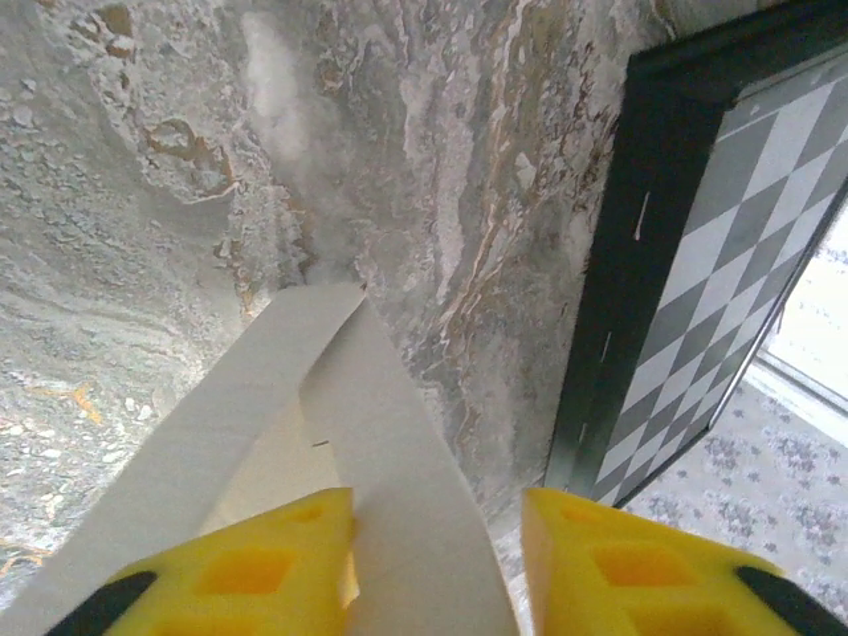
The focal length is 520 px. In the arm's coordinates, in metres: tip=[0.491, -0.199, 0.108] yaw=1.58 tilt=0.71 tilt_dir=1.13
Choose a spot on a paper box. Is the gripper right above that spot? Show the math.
Paper box: pixel (310, 404)
Spot straight below the gripper: (404, 474)
Gap right in the picture ≈ -0.005 m
Gap up in the picture ≈ -0.004 m
Picture right, in the arm's axes = (cos(yaw), sin(yaw)) = (cos(1.58), sin(1.58)) = (-0.009, 1.000)
Picture up, in the arm's axes = (-sin(yaw), cos(yaw)) = (-1.000, -0.009)
Move = gap right × picture right + gap up × picture up = -0.005 × (-0.009, 1.000) + (-0.004) × (-1.000, -0.009) = (0.004, -0.005) m
New position = tip + move = (0.491, -0.199) + (0.004, -0.005) = (0.495, -0.204) m
Length of the move = √(0.004² + (-0.005)²) = 0.006 m
Lined up (within 0.02 m)? 0.006 < 0.02, so yes
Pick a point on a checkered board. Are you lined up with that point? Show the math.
Checkered board: pixel (775, 172)
Spot straight below the gripper: (404, 474)
Gap right in the picture ≈ 0.216 m
Gap up in the picture ≈ -0.016 m (measured in the arm's xy plane; from this camera angle, the point appears above the landing spot)
Picture right, in the arm's axes = (cos(yaw), sin(yaw)) = (cos(1.58), sin(1.58)) = (-0.009, 1.000)
Picture up, in the arm's axes = (-sin(yaw), cos(yaw)) = (-1.000, -0.009)
Move = gap right × picture right + gap up × picture up = 0.216 × (-0.009, 1.000) + (-0.016) × (-1.000, -0.009) = (0.014, 0.216) m
New position = tip + move = (0.491, -0.199) + (0.014, 0.216) = (0.505, 0.017) m
Length of the move = √(0.014² + 0.216²) = 0.216 m
Lined up (within 0.02 m)? 0.216 ≥ 0.02, so no
